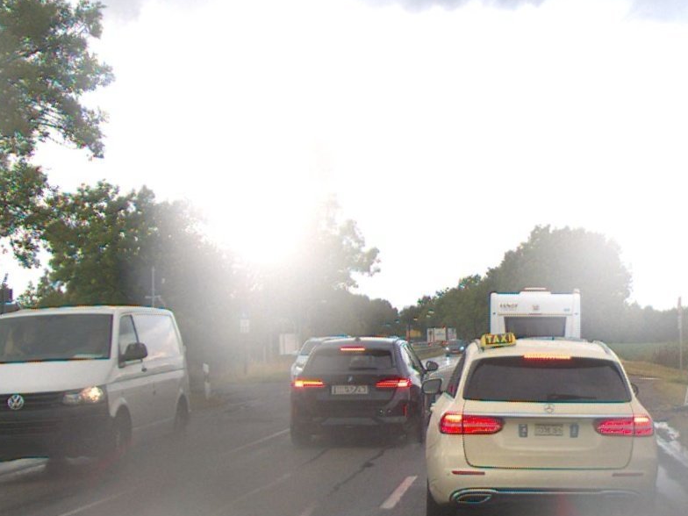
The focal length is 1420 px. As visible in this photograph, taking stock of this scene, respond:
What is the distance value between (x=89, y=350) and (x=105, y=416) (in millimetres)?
2234

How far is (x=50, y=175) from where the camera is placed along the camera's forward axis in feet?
140

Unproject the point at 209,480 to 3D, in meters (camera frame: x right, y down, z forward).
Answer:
(-1.43, 2.28, 15.53)

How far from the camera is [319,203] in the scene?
81.2 meters

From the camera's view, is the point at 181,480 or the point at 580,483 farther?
the point at 181,480

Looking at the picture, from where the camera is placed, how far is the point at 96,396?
56.4 ft

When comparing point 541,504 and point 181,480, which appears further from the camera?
point 181,480

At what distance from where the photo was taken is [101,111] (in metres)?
37.0

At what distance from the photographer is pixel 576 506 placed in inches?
401

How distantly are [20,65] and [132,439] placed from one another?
1922 centimetres

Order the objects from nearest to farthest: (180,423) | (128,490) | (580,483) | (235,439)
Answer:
(580,483) → (128,490) → (180,423) → (235,439)

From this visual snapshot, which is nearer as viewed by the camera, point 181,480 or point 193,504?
point 193,504

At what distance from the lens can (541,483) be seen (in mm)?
10154

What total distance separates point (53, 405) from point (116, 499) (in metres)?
3.27

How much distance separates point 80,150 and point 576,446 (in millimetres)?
30749

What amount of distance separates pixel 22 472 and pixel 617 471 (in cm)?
892

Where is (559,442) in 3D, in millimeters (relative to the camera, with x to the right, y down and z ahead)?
(1565, 1287, 10223)

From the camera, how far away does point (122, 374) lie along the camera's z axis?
17.5 meters

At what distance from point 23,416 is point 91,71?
21408 millimetres

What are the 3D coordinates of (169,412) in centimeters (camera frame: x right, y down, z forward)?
(-227, 196, 1916)

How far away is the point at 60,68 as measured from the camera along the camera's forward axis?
119ft

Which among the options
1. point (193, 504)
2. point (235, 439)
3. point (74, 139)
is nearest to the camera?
point (193, 504)

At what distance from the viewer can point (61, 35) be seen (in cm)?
3758
